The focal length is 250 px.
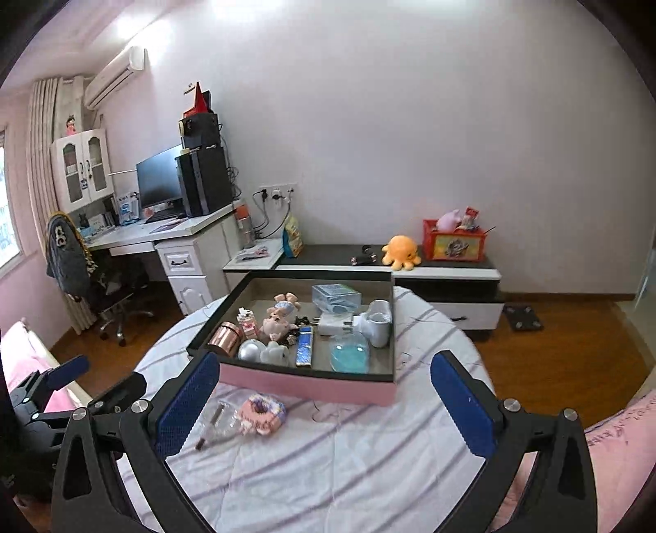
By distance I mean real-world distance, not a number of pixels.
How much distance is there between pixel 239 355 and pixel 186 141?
4.333 feet

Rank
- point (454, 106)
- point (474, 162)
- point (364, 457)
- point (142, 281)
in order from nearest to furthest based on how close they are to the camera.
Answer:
1. point (364, 457)
2. point (454, 106)
3. point (474, 162)
4. point (142, 281)

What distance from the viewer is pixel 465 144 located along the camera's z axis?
1.091 metres

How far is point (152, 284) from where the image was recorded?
2131mm

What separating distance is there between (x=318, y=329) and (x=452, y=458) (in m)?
0.270

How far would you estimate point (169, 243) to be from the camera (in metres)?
1.124

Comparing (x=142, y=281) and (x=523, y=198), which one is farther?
(x=142, y=281)

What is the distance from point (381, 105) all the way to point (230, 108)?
903 millimetres

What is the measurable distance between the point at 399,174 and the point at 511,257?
3.036 feet

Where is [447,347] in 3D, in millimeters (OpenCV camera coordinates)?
(187, 100, 339)

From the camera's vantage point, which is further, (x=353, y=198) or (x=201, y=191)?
(x=353, y=198)

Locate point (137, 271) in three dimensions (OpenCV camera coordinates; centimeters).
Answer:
(-141.5, -7.2, 155.4)

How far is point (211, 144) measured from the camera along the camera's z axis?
3.886 feet

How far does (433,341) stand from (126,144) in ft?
8.158

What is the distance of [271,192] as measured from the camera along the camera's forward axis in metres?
1.456

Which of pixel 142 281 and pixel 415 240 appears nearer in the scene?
pixel 415 240

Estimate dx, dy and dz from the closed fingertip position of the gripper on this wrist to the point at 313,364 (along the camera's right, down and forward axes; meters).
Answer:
(-0.016, 0.082, 0.217)

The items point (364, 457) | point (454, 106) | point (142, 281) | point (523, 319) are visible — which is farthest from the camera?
point (142, 281)

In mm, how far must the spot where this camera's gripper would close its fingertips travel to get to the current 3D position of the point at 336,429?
185

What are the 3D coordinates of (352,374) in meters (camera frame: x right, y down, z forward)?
(0.032, 0.101, 0.260)

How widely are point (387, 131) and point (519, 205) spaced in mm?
929

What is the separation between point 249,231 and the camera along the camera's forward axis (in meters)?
1.507

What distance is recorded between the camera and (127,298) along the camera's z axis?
4.787 feet

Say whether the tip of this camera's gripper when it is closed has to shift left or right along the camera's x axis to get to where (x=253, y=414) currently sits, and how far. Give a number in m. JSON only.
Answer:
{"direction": "left", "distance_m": 0.082}

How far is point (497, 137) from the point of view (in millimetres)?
1014

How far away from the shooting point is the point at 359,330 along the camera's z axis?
35.5 cm

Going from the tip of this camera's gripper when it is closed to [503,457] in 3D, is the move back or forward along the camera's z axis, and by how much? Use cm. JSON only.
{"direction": "back", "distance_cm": 8.8}
